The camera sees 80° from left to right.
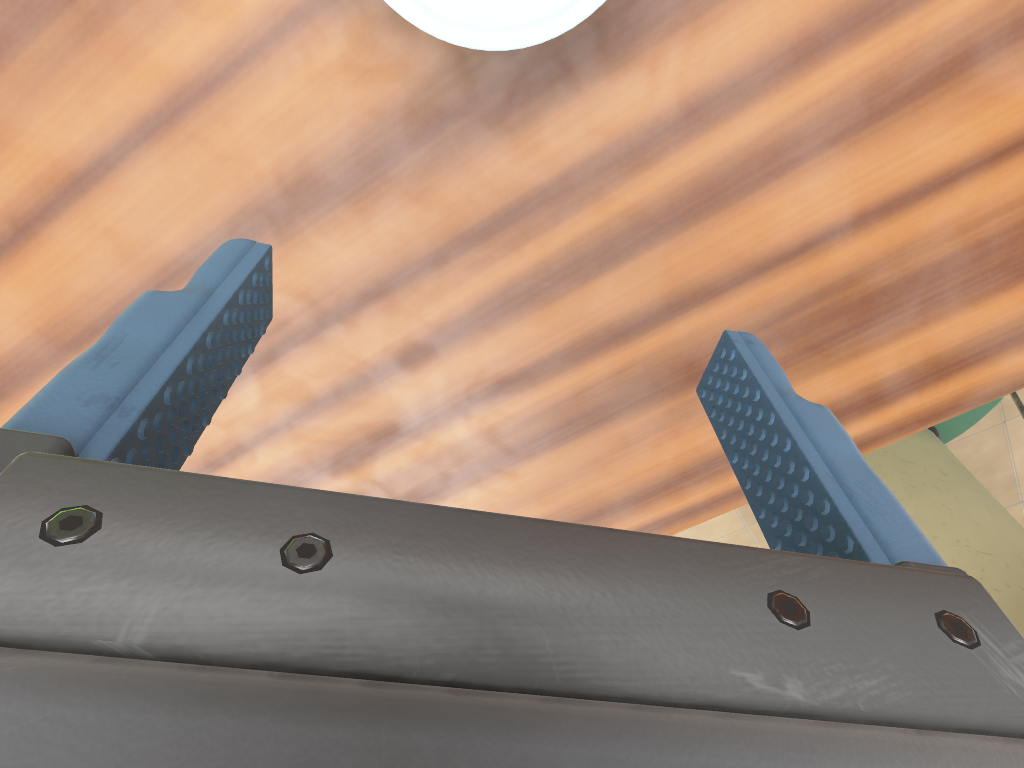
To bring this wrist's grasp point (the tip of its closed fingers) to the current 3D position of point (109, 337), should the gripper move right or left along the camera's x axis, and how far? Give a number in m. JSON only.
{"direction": "left", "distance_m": 0.063}

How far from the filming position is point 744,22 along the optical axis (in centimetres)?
24.9

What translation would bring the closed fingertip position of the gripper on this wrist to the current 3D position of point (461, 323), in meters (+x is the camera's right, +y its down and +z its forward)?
(-0.025, -0.017, 0.173)

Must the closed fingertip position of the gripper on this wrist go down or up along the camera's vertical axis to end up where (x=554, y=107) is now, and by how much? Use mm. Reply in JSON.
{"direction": "up", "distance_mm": 106}

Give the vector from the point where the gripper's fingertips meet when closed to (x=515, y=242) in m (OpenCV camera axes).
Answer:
(0.004, -0.055, 0.148)

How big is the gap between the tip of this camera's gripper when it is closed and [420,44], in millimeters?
163

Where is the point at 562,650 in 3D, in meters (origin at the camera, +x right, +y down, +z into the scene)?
(0.005, 0.024, 0.055)

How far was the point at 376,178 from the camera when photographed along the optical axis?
0.922 feet

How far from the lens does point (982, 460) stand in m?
1.404

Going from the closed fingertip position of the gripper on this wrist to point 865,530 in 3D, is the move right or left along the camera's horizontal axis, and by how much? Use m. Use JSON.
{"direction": "right", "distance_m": 0.061}

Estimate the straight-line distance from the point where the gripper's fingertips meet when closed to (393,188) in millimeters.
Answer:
161

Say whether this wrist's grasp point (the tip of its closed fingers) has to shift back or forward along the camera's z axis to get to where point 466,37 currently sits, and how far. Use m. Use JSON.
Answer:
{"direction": "forward", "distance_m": 0.049}

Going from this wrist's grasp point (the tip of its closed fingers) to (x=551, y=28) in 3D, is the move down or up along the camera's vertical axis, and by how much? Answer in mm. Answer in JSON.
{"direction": "up", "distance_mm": 102}

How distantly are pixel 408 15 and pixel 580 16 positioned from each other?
5.6 centimetres

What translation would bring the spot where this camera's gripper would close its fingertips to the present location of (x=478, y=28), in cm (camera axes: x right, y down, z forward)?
(-0.9, -10.2, 4.9)

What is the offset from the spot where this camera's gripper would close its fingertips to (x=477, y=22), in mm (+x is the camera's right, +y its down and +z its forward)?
(-9, -104, 49)

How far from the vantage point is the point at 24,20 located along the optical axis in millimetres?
242

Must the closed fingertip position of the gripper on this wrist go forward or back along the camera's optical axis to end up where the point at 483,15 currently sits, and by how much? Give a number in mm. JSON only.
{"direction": "forward", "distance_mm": 47}
